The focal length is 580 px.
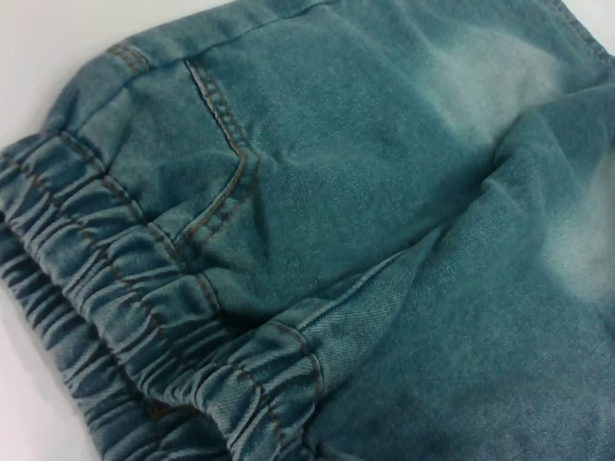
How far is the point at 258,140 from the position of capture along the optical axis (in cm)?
28.1

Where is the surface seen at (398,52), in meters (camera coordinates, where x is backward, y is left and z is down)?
(-0.364, -0.060, -0.112)

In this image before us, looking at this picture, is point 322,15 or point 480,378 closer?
point 480,378

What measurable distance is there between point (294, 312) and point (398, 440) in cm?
6.6

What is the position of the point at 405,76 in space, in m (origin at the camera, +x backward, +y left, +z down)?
(-0.354, -0.063, -0.095)

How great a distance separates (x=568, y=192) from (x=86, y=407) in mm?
283

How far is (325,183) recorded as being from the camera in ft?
0.900

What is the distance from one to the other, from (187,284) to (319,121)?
0.128 m

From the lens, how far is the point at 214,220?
9.41 inches

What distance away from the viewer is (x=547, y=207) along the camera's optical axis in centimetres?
32.7

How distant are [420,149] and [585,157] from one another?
0.418 ft

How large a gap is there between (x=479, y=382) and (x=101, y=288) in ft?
0.553

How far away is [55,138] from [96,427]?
0.110 meters

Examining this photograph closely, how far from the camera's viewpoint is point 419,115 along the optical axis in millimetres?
339

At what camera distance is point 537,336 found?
0.298 meters

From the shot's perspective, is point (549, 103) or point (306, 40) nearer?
point (306, 40)

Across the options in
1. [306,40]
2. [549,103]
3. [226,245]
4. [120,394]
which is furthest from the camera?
[549,103]

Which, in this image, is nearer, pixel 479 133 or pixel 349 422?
pixel 349 422

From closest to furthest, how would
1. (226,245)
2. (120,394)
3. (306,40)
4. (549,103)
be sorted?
1. (120,394)
2. (226,245)
3. (306,40)
4. (549,103)

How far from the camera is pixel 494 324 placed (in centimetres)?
28.7

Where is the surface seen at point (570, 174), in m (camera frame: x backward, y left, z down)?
(-0.346, -0.158, -0.035)

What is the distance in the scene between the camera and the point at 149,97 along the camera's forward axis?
0.261m

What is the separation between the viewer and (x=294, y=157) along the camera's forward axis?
0.278 meters
